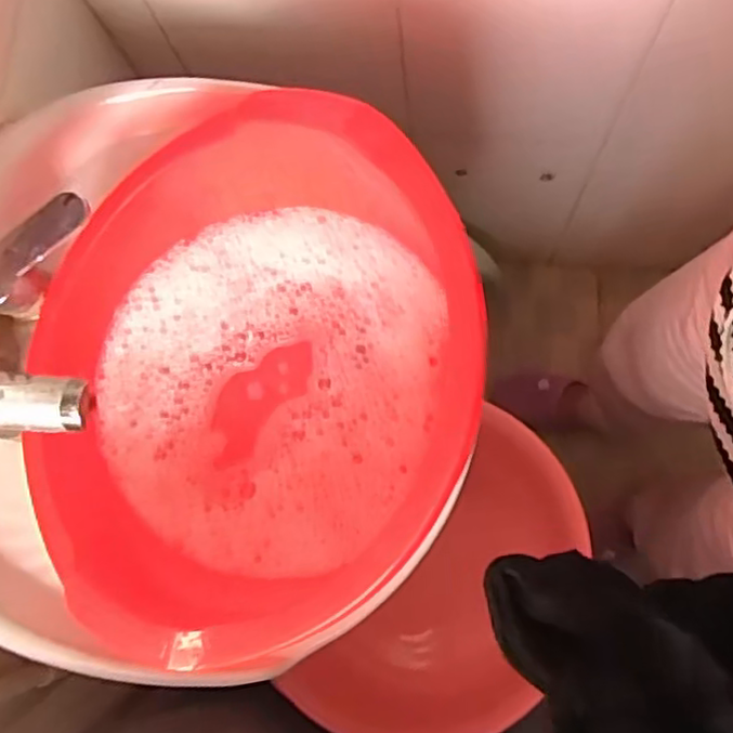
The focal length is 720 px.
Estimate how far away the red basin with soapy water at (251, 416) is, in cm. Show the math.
Edges: (258, 90), (258, 668)
Actual span ≈ 39.7 cm
Span in pixels = 668 - 90 = 578 px
Distance = focal length * actual span / span in pixels = 720 * 39.7 / 578 = 49.5 cm
